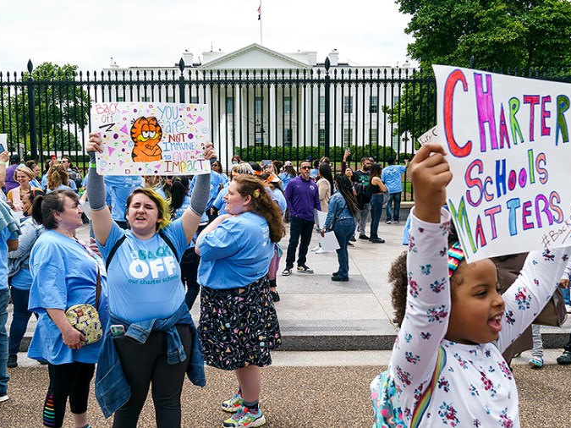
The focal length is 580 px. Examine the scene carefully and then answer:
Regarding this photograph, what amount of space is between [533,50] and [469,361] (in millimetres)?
30372

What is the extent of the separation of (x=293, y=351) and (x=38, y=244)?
3047 millimetres

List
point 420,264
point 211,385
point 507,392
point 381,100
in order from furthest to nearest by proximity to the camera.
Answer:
point 381,100 > point 211,385 > point 507,392 > point 420,264

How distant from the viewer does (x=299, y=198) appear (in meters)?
9.23

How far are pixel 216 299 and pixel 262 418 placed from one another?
3.13 feet

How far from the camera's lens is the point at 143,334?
127 inches

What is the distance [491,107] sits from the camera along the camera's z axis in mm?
1818

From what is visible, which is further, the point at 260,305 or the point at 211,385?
the point at 211,385

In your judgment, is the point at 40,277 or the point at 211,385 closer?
the point at 40,277

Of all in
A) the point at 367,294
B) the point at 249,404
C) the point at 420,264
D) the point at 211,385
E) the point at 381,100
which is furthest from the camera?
the point at 381,100

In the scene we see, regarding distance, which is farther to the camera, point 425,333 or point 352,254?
point 352,254

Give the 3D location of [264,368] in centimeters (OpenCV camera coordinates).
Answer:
(-20, 147, 552)

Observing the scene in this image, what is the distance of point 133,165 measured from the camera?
12.8ft

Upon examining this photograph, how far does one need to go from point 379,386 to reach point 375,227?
10.6 m

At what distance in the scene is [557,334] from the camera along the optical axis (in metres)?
6.01

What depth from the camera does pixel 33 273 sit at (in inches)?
146

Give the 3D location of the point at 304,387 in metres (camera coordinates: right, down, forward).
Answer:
(0.16, 1.49, 4.97)

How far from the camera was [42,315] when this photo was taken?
12.2ft

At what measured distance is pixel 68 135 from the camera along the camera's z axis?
13.6 m

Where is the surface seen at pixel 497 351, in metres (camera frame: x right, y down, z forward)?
(0.76, 0.49, 2.06)

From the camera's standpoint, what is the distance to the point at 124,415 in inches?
130

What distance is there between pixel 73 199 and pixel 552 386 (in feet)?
13.8

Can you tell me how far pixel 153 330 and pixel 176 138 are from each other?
1487mm
